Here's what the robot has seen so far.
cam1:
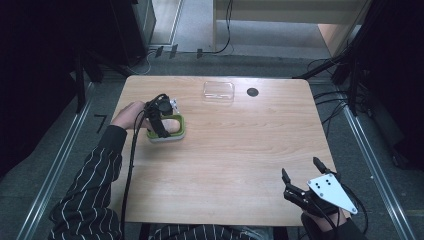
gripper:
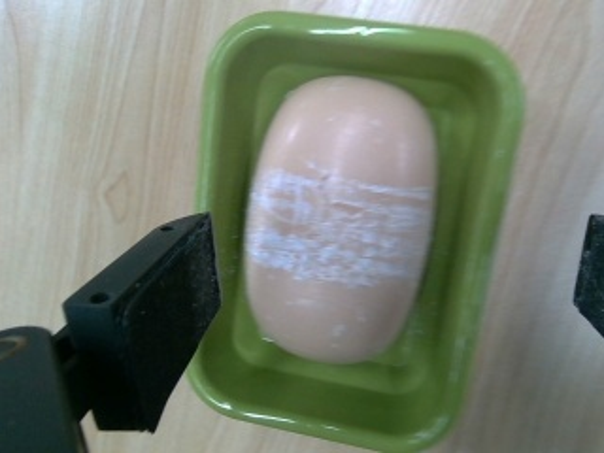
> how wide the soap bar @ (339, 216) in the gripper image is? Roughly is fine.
~2 inches
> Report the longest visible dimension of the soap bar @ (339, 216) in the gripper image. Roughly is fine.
~3 inches
